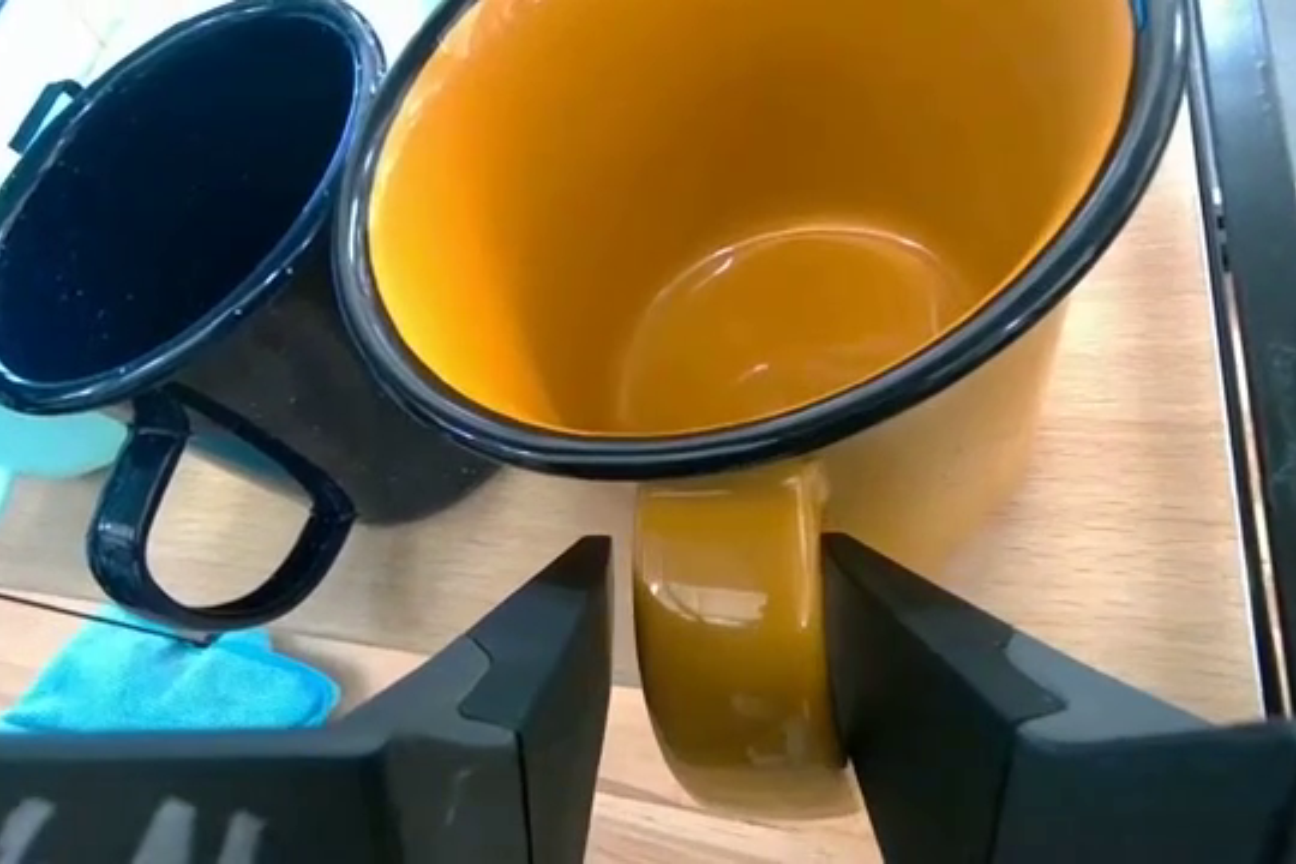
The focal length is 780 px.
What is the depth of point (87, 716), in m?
0.354
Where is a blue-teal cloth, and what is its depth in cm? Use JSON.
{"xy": [130, 682], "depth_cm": 35.9}
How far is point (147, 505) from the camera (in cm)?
14.8
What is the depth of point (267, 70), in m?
0.179
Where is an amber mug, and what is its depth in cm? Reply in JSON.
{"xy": [733, 219], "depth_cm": 16.3}
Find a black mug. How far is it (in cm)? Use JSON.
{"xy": [145, 308], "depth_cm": 19.1}
